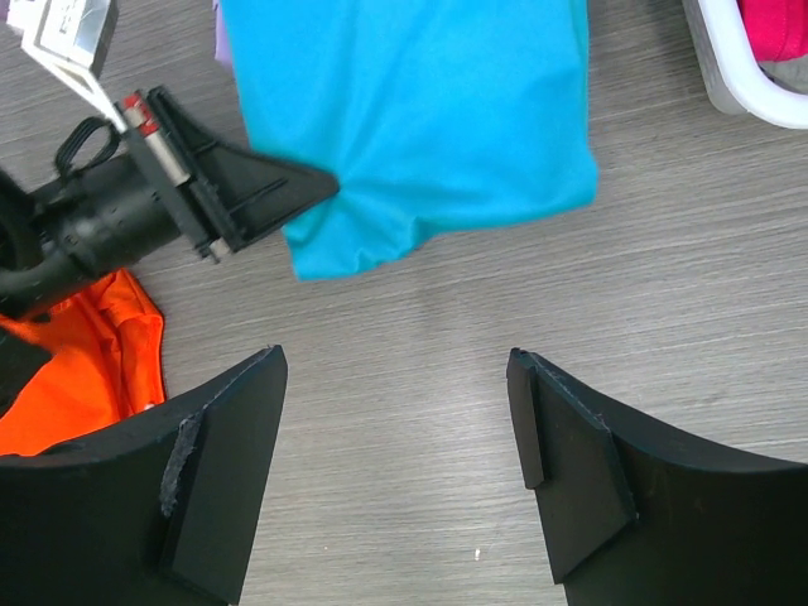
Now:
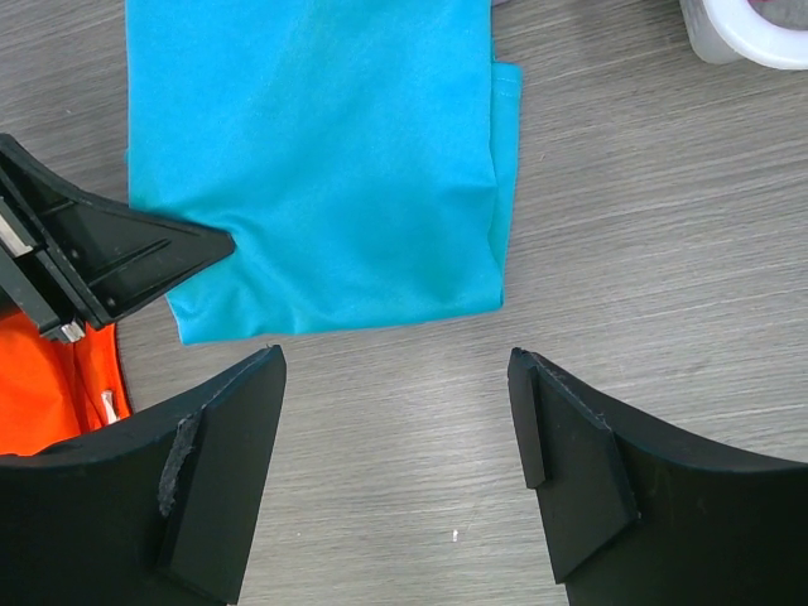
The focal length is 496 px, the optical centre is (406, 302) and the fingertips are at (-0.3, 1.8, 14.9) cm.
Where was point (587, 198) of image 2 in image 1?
[609, 235]
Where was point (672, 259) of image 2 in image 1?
[690, 294]
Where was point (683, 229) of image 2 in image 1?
[701, 266]
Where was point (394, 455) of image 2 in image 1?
[420, 474]
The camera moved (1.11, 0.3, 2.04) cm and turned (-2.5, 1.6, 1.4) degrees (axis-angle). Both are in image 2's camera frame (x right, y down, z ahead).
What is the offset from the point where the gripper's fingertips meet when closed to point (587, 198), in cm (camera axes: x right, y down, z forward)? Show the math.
Match in image 1: (609, 235)
Lens distortion: small
With the camera's turn undone = (609, 235) rotated by (2.5, -1.6, -1.4) degrees = (592, 209)
Parallax in y = 209 − 198 = 11 px
Pixels from centre = 209 − 302 = -93 px
Depth = (focal length × move down − pixels from centre × move ahead) / parallax = (496 × 0.3 − (-93) × 2.04) / 11 = (148.8 − (-189.72)) / 11 = 338.52 / 11 = 30.8 cm
Right of the camera ≈ 11.4 cm
Down from the camera ≈ -6.5 cm
Offset = (right, down, depth) − fingertips = (11.4, -6.5, 30.8) − (-0.3, 1.8, 14.9) = (11.7, -8.3, 15.9) cm
Between the fingers? no
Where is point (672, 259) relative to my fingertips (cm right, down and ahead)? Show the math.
Match in image 1: (690, 294)
Lens distortion: small
With the camera's turn undone = (690, 294) rotated by (2.5, -1.6, -1.4) degrees = (672, 266)
Parallax in y = 266 − 259 = 7 px, too small to triangulate
Depth by eye ≈ 29.7 cm
Right of the camera ≈ 16.1 cm
Down from the camera ≈ -2.6 cm
Offset = (right, down, depth) − fingertips = (16.1, -2.6, 29.7) − (-0.3, 1.8, 14.9) = (16.4, -4.4, 14.8) cm
Between the fingers? no
